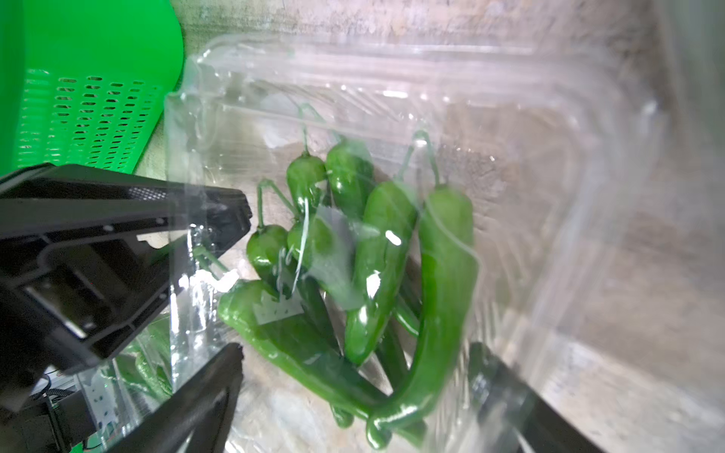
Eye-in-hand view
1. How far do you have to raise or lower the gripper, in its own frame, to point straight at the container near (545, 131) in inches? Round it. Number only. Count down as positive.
-3
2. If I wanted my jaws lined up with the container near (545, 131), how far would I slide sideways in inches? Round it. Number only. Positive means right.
+3
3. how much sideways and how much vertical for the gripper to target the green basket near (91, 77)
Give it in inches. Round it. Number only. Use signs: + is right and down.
-6, -4
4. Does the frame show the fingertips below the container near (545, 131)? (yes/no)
Yes.
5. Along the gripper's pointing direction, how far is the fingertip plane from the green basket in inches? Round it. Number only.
4
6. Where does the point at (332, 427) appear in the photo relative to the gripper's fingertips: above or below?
Below.
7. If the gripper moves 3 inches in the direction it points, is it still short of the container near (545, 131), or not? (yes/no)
No.
